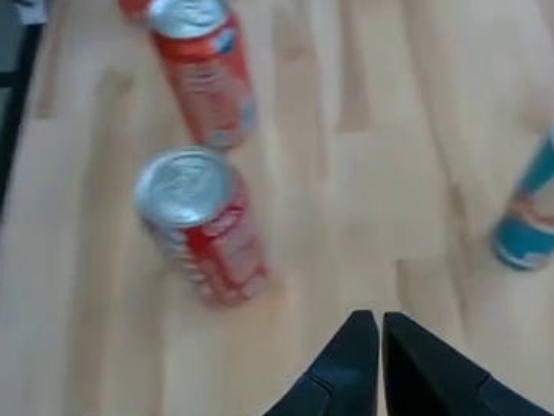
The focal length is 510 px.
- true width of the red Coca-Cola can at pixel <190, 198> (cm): 5.7
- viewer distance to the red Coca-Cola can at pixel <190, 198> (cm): 28.3
